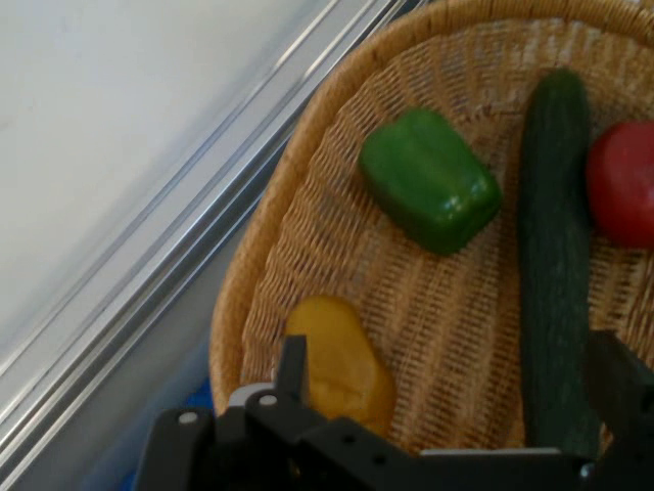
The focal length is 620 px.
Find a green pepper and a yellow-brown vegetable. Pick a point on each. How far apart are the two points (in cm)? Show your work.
Green pepper: at (429, 179), depth ~ 36.1 cm
Yellow-brown vegetable: at (342, 369), depth ~ 33.1 cm
Offset across the image ~ 11.7 cm
Depth offset = 36.1 - 33.1 = 3.0 cm
Total distance = sqrt(offset across the image**2 + depth offset**2) = sqrt(11.7**2 + 3.0**2) = 12.1 cm
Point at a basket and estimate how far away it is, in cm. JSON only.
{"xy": [296, 195], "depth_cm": 39.3}
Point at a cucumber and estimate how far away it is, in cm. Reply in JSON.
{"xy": [552, 257], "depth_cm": 33.9}
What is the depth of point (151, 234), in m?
0.490
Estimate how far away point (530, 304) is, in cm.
33.2
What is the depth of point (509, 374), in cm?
36.6
